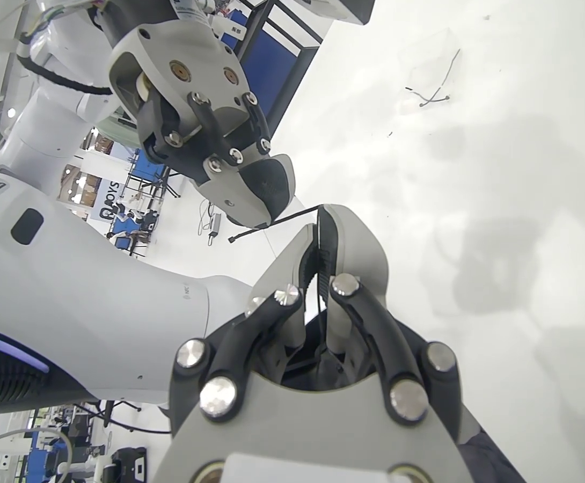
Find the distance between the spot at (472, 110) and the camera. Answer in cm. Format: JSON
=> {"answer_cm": 30.6}
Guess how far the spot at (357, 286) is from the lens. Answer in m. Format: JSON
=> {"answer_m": 0.085}
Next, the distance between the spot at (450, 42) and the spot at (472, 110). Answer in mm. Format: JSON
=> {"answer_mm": 143}
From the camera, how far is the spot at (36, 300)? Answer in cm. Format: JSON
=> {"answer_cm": 28.1}
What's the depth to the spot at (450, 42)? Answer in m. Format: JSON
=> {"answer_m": 0.352}
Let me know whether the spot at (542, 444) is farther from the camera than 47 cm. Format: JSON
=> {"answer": false}
